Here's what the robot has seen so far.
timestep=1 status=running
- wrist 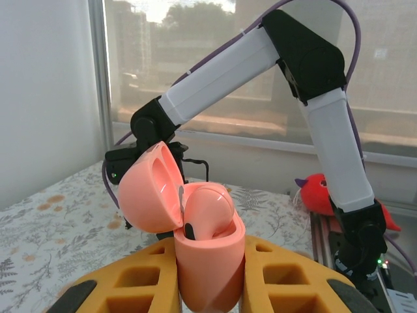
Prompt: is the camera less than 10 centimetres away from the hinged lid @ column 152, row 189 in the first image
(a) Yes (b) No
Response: a

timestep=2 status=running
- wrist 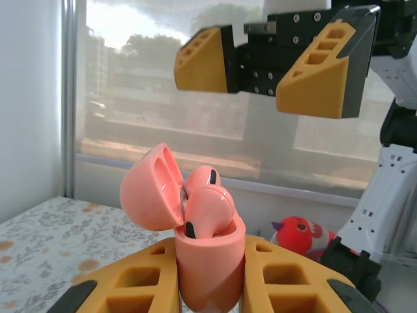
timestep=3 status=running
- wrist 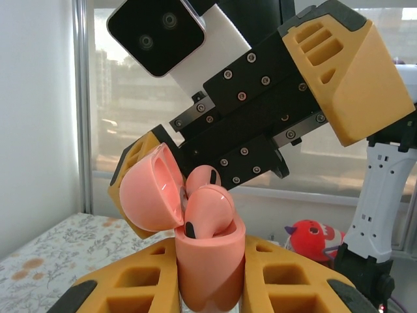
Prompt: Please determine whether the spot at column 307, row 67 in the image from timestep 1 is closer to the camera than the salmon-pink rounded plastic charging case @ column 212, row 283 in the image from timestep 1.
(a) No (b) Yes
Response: a

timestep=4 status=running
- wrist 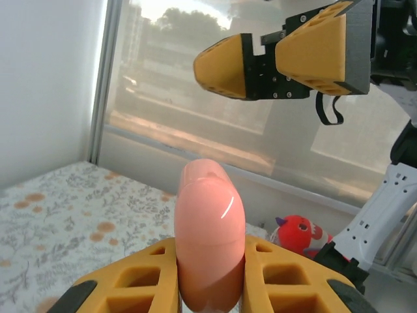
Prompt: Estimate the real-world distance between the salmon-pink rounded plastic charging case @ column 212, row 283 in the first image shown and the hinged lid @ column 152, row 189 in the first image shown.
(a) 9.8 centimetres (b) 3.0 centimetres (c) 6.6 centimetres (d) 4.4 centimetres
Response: b

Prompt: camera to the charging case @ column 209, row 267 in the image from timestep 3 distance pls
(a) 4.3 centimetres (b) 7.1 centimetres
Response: b

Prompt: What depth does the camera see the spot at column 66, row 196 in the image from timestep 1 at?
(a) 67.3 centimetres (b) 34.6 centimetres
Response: a

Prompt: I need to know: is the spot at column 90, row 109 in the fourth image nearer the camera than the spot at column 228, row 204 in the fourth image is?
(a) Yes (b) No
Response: b

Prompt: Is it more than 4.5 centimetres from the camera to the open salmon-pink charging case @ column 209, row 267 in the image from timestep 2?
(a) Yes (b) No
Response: a

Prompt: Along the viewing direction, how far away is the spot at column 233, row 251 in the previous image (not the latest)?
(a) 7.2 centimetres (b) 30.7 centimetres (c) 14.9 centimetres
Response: a

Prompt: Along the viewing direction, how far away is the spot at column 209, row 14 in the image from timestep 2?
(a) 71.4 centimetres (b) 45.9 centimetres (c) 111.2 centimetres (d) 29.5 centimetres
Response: a

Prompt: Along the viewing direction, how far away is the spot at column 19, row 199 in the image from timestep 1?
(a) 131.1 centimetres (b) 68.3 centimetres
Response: b

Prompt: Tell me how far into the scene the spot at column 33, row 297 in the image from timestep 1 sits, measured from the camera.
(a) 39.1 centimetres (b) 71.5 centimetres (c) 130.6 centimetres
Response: a

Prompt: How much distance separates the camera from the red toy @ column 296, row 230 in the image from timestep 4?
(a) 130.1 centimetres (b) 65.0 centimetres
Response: b

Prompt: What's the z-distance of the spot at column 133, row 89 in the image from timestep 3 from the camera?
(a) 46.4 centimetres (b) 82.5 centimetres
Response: b

